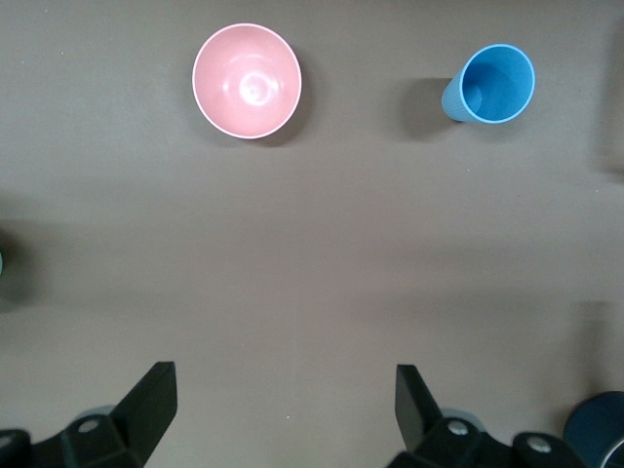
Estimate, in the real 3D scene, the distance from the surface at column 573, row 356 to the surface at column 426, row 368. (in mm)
Around 229 mm.
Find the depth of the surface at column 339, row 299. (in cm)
Roughly 57.2 cm from the viewpoint.
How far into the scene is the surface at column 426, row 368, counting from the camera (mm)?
590 mm from the camera.
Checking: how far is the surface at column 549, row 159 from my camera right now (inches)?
The camera is 20.8 in from the surface at column 549, row 159.
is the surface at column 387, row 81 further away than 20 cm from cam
Yes.
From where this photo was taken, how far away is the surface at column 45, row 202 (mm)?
553 mm.
